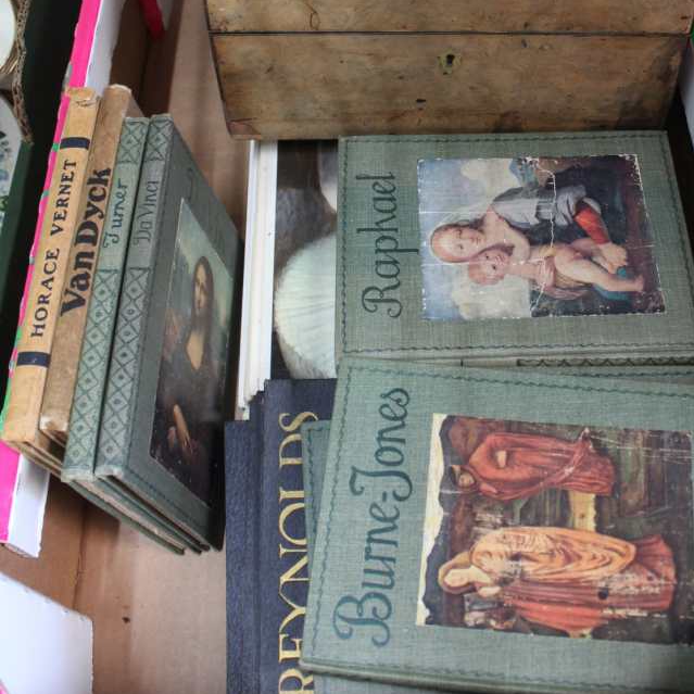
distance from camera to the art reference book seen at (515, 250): 80 centimeters
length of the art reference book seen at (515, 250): 19 centimeters
